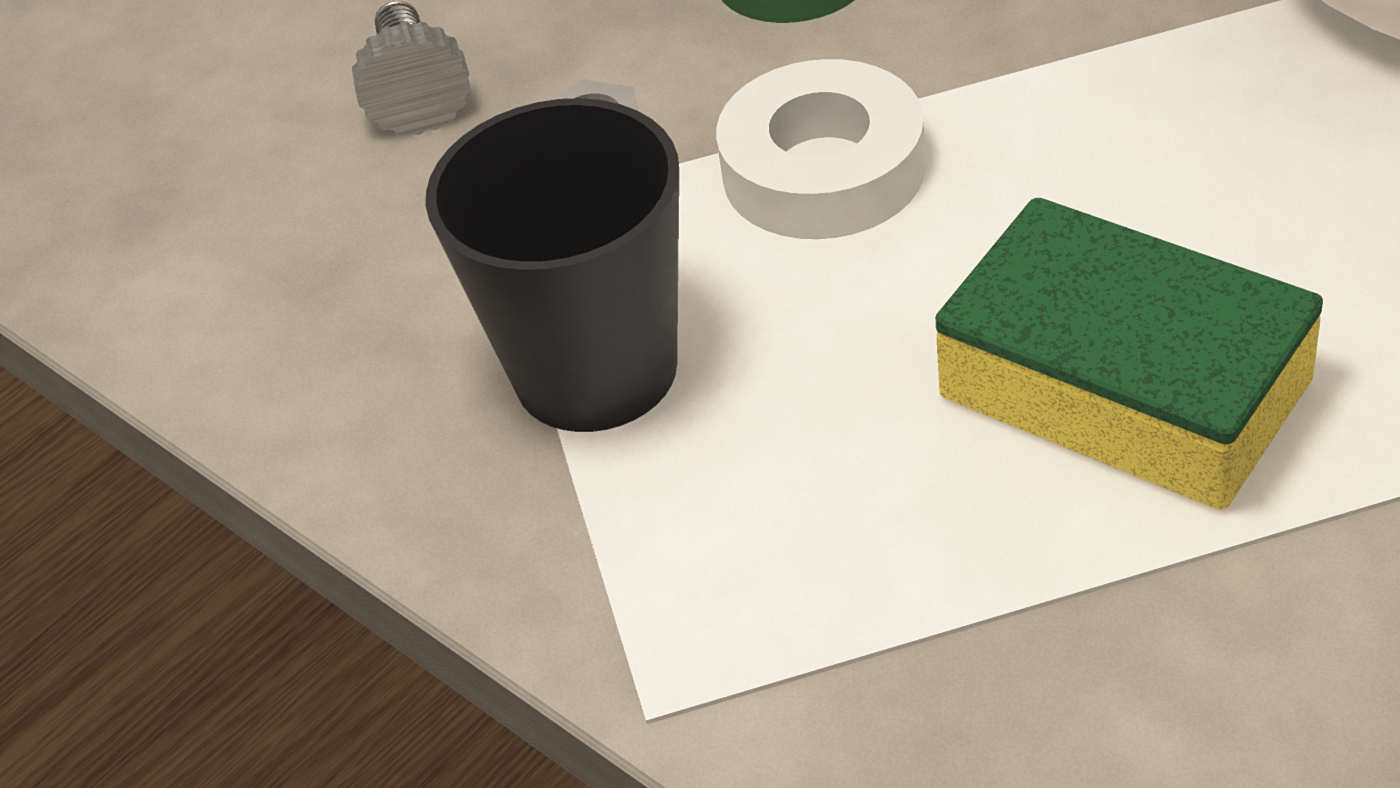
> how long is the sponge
About 9.4 cm
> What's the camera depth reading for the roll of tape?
About 63.8 cm
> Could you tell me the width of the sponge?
About 6.5 cm
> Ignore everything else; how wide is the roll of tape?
About 6.4 cm
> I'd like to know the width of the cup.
About 6.2 cm
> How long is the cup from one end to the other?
About 9.3 cm
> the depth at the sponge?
About 55.6 cm
